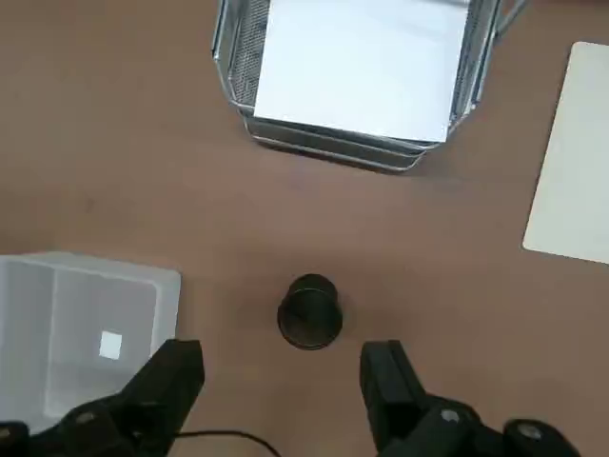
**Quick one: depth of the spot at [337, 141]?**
Its depth is about 0.484 meters.

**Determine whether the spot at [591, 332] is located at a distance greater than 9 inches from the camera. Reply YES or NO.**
YES

